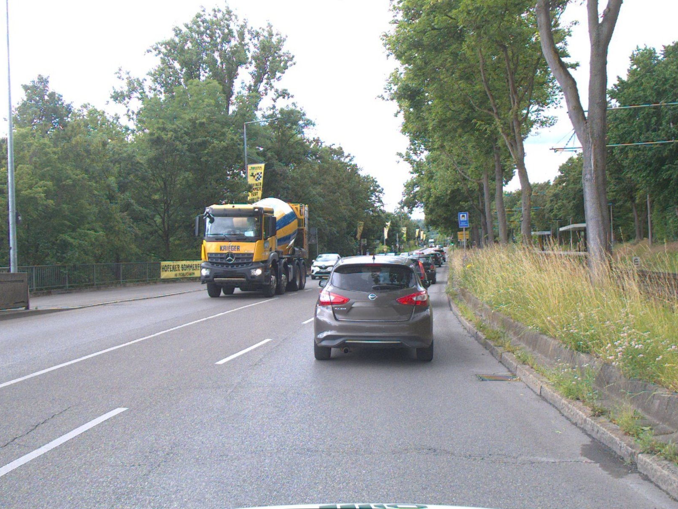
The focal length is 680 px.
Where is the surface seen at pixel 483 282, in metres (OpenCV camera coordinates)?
(3.45, 0.64, 16.30)

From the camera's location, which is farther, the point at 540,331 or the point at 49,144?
the point at 49,144

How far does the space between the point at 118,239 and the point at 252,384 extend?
29462 millimetres

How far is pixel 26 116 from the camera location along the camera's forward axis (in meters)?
35.7

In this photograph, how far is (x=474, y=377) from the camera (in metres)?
8.84

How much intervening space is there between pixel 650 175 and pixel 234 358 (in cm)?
4172

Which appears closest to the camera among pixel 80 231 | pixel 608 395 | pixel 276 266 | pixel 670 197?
pixel 608 395

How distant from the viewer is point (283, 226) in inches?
1101

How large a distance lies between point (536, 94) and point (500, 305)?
9772 mm

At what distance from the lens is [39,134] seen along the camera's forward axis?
3146 centimetres

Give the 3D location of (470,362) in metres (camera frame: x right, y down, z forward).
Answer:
(1.92, 1.50, 10.04)

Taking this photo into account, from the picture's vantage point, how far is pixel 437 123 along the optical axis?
24755 millimetres

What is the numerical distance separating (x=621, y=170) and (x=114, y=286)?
42.6m

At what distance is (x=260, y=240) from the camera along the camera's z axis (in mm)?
24346

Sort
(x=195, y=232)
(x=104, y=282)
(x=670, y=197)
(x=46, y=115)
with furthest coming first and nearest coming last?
1. (x=195, y=232)
2. (x=670, y=197)
3. (x=46, y=115)
4. (x=104, y=282)

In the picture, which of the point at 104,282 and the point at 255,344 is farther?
the point at 104,282

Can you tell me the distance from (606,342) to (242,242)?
711 inches

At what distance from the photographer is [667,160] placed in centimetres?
4277

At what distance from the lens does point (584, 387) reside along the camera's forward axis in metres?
6.62

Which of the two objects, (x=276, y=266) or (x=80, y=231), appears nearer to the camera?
(x=276, y=266)

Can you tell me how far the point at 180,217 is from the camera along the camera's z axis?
43.1 meters

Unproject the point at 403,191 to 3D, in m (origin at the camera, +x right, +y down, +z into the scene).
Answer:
(6.52, -6.10, 69.12)

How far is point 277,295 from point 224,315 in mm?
7899
